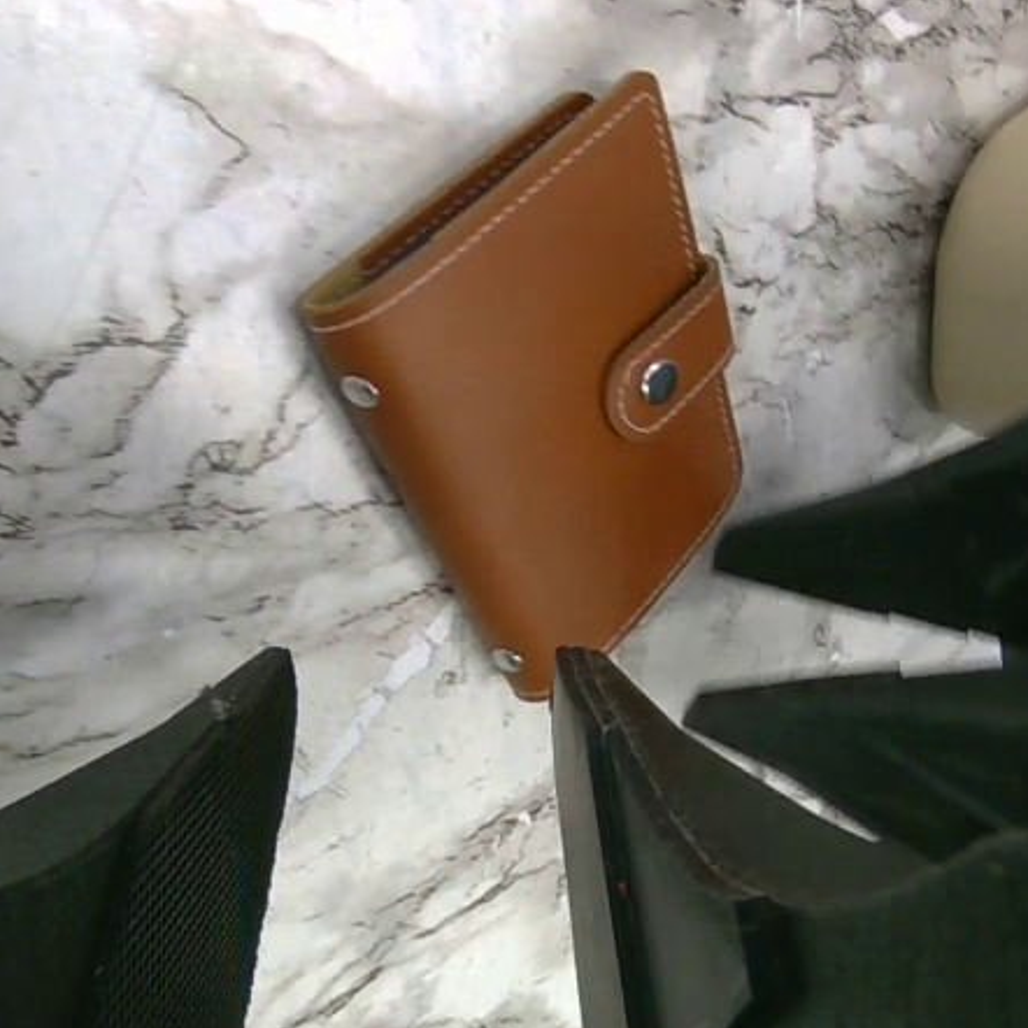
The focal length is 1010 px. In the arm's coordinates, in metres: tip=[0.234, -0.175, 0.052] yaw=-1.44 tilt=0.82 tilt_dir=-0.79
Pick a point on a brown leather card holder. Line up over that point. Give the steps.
Brown leather card holder: at (522, 322)
Spot straight below the gripper: (272, 571)
Gap right in the picture ≈ 0.043 m
Gap up in the picture ≈ 0.042 m
Picture right, in the arm's axes = (cos(yaw), sin(yaw)) = (cos(-1.44), sin(-1.44)) = (0.130, -0.991)
Picture up, in the arm's axes = (-sin(yaw), cos(yaw)) = (0.991, 0.130)
Move = gap right × picture right + gap up × picture up = 0.043 × (0.130, -0.991) + 0.042 × (0.991, 0.130) = (0.047, -0.037) m
New position = tip + move = (0.234, -0.175) + (0.047, -0.037) = (0.281, -0.212) m
Distance to move = √(0.047² + (-0.037)²) = 0.060 m
Already lined up (within 0.02 m)? 0.060 ≥ 0.02, so no
